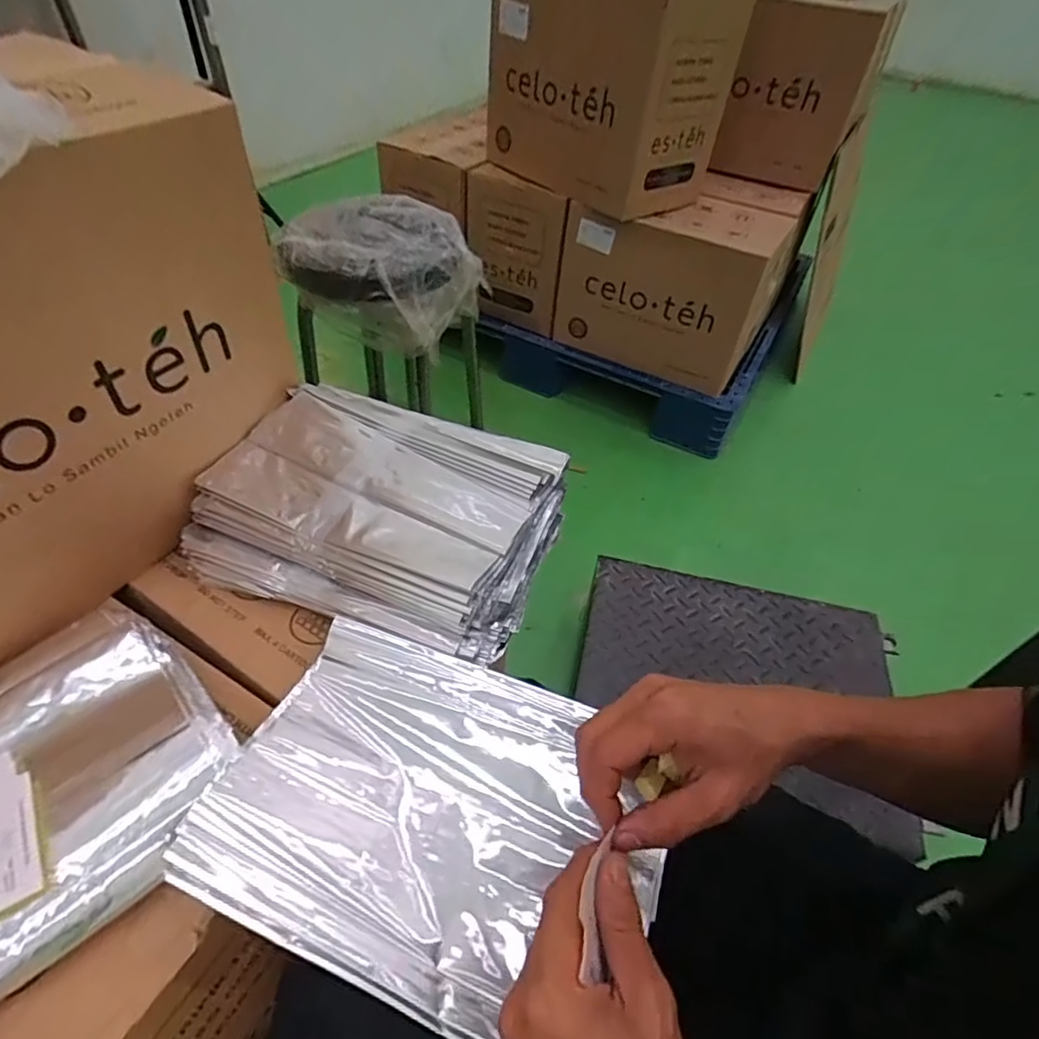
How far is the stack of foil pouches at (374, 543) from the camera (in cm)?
56.7
